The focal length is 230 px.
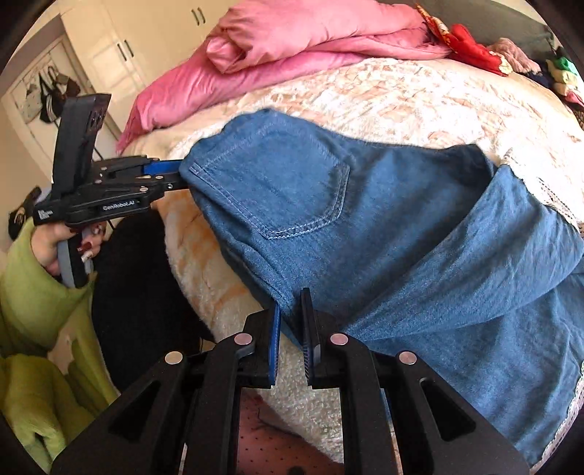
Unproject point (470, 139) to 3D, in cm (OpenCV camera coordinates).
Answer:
(22.9, -12.8, 19.2)

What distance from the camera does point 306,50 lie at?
17.53 inches

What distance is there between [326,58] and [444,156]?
0.569 meters

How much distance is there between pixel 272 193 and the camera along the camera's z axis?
6.56 inches

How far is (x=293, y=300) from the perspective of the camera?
127 mm

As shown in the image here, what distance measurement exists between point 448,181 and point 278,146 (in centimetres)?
15.1

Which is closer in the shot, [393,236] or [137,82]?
[393,236]

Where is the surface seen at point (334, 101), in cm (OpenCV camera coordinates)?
(7.4, -23.1, 31.6)

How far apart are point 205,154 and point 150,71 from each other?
2.154 meters

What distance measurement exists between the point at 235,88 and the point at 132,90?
1776 millimetres

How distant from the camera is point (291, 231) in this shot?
0.502ft

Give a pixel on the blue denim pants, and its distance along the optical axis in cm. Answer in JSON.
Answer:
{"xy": [328, 219], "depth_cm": 15.9}

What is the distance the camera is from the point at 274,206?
0.161 meters

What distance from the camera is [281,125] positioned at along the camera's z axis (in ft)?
0.645

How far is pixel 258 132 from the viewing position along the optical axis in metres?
0.189

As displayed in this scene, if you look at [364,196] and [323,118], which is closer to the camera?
[364,196]

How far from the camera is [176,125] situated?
1.686 ft

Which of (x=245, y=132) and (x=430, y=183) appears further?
(x=245, y=132)
